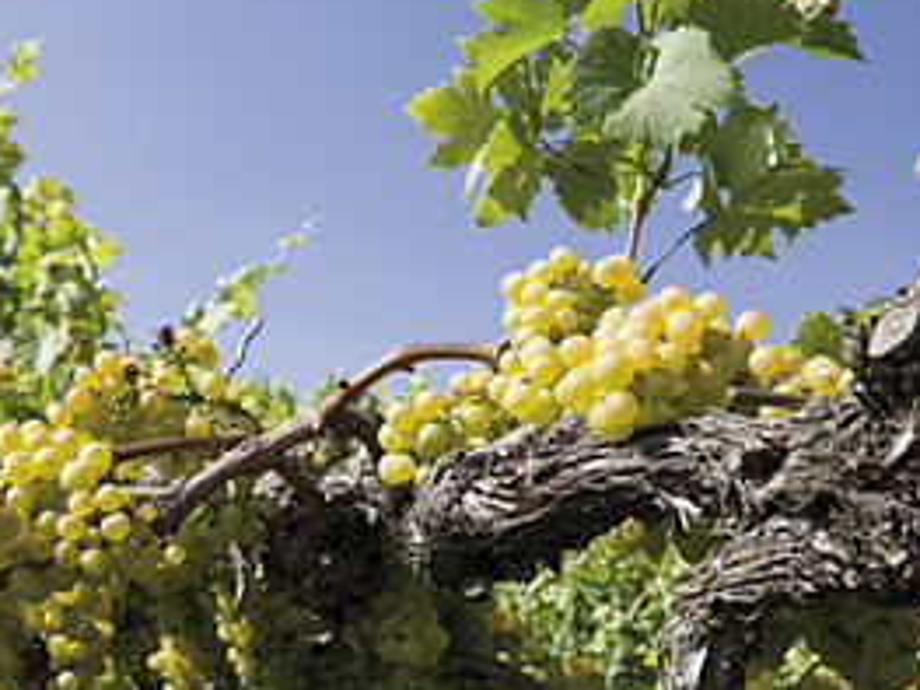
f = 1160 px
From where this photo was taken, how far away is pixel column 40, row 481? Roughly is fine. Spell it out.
forty-seven centimetres
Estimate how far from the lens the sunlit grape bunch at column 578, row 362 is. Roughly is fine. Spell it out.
forty-three centimetres
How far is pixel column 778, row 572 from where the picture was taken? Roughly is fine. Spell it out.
thirty-five centimetres
